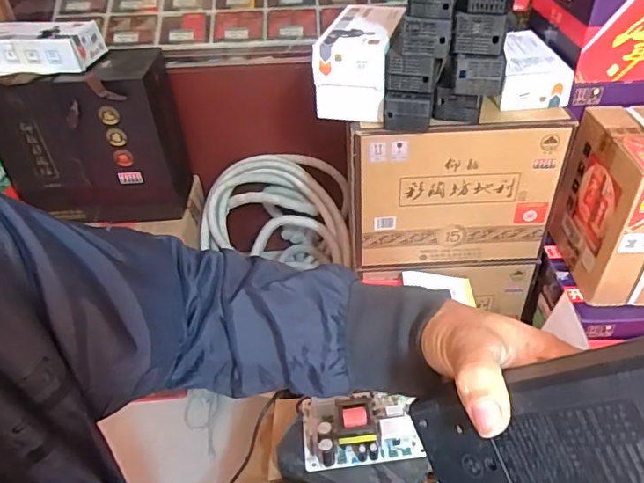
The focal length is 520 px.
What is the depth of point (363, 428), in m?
0.698
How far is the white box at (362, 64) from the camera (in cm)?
94.6
